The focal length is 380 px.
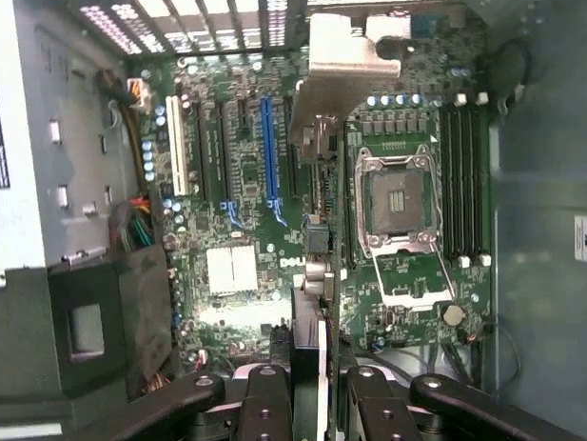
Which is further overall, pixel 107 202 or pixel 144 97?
pixel 144 97

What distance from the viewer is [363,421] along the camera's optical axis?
80 mm

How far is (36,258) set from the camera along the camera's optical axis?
200 mm

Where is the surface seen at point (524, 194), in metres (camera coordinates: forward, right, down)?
(0.311, 0.193, -0.021)

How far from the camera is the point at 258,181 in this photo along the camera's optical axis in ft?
1.135

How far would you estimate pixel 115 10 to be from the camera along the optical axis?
246 mm

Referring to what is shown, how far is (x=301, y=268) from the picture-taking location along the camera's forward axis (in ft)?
1.163

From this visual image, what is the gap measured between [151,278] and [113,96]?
0.460ft

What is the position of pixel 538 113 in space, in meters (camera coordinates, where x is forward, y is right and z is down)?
(0.288, 0.189, -0.082)

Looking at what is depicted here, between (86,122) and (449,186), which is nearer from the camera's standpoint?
(86,122)

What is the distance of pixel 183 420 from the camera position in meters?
0.089

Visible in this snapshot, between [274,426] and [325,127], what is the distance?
3.66 inches

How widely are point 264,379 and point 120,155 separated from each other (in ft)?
0.888

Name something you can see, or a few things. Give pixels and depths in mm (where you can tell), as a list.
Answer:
- gpu [310, 322]: 133 mm
- motherboard [244, 270]: 344 mm
- bright metal bracket [342, 60]
- bare CPU socket [396, 199]: 352 mm

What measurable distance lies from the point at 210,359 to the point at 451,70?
13.90 inches

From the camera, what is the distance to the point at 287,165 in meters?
0.345

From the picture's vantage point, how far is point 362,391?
0.308ft
